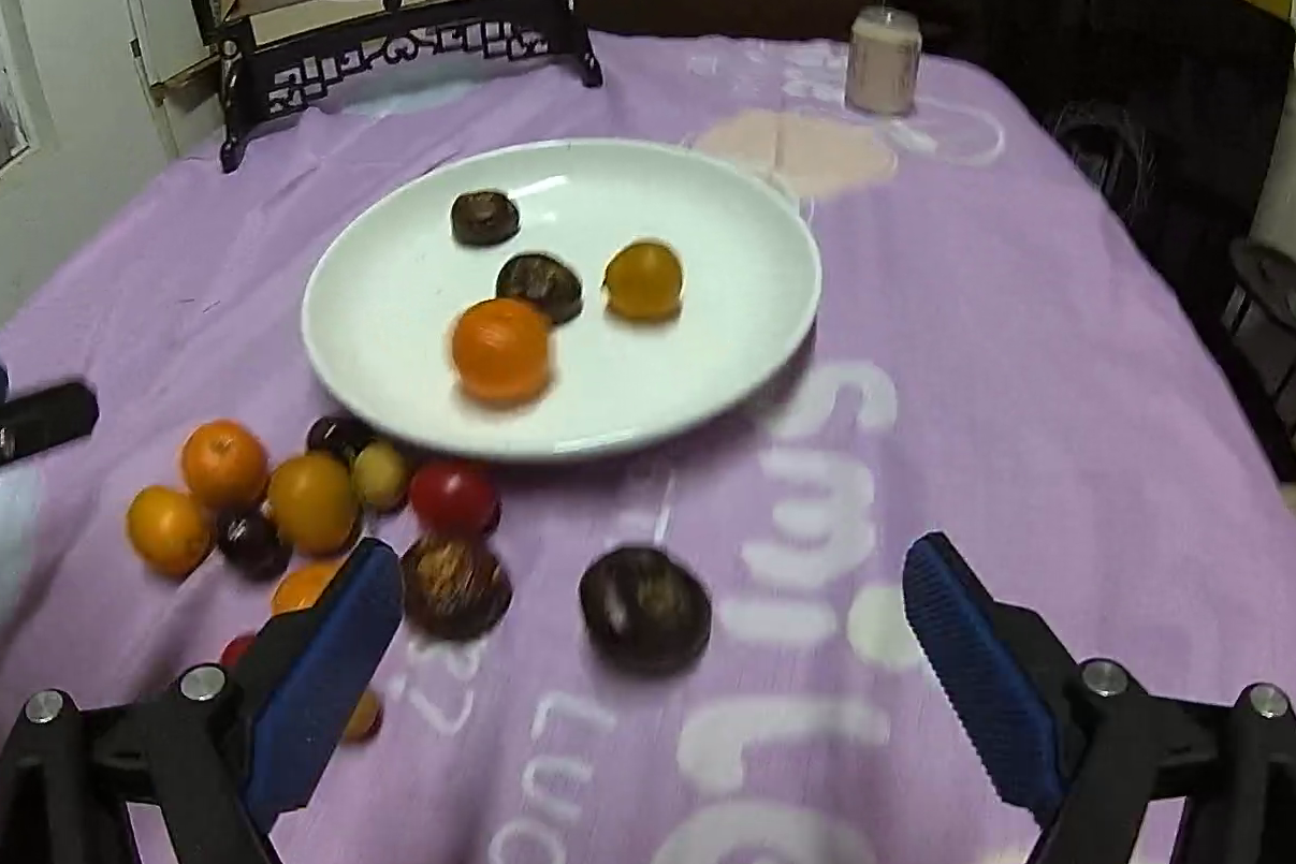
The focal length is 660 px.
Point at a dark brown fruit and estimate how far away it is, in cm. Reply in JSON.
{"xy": [645, 608], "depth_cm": 18.7}
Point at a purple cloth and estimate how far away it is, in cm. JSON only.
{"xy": [765, 850], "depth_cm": 14.9}
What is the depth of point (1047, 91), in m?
1.045
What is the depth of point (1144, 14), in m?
0.885
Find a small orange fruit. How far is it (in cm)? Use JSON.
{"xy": [503, 365], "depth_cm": 26.4}
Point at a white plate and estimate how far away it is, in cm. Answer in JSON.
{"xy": [389, 288], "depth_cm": 33.8}
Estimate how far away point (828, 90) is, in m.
0.585
